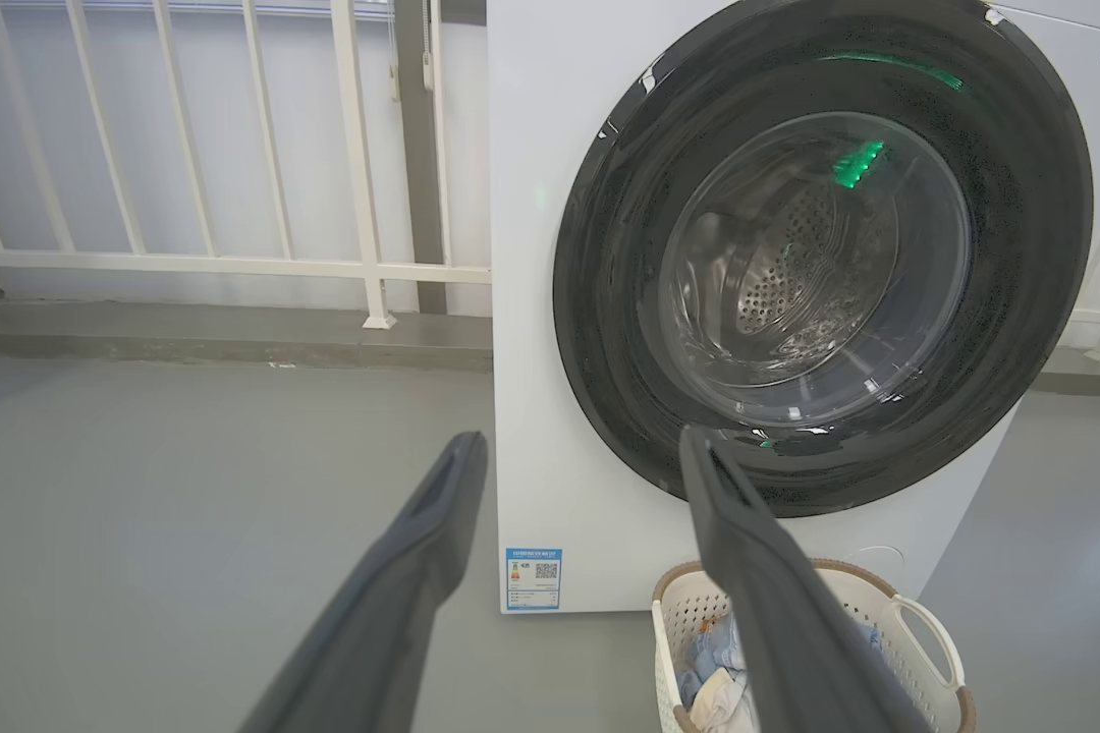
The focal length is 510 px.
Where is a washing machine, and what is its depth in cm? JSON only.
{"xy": [809, 176], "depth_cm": 43.2}
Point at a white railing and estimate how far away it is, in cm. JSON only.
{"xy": [366, 268], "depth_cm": 113.3}
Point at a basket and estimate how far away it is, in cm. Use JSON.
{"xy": [692, 602], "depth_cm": 55.4}
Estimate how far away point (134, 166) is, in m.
1.049
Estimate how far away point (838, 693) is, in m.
0.056
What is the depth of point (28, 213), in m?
1.066
